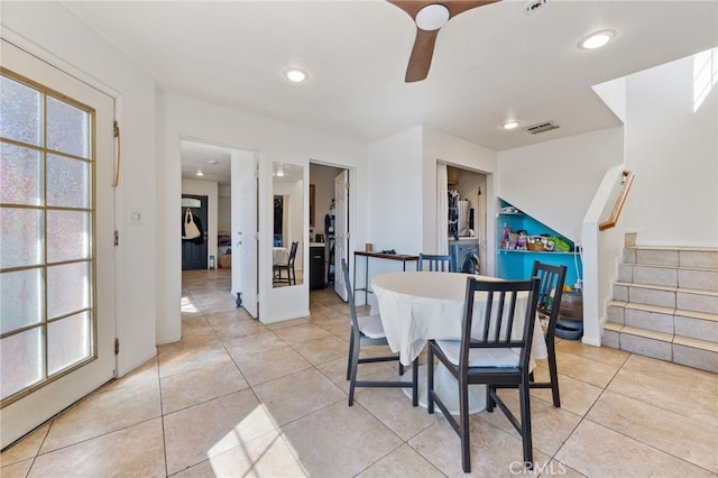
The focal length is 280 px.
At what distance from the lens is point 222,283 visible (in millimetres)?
5867

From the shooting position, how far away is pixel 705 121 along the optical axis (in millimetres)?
3363

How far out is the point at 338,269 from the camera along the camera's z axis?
15.8ft

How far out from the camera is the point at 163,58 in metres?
2.16

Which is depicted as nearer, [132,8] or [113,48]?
[132,8]

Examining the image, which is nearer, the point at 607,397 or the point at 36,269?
the point at 36,269

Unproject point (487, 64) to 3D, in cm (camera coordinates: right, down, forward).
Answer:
(103, -140, 221)

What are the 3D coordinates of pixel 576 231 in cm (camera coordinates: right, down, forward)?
(309, -10, 392)

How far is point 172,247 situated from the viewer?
2.76 m

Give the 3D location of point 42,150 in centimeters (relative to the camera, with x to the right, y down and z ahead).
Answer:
(-184, -51, 159)

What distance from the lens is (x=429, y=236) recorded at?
358cm

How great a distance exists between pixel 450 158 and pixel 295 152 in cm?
212

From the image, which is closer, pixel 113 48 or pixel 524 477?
pixel 524 477

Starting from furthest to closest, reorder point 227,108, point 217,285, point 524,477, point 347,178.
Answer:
point 217,285, point 347,178, point 227,108, point 524,477

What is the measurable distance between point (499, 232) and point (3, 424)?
5.53 meters

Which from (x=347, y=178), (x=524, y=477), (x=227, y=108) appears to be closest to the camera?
(x=524, y=477)

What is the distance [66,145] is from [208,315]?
97.9 inches

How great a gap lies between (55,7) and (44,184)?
1041mm

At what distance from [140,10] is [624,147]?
16.9 feet

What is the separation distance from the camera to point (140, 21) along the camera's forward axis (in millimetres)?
1779

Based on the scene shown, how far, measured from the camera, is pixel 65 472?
1.26m

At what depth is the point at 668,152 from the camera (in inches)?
141

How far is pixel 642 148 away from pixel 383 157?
3.55 metres
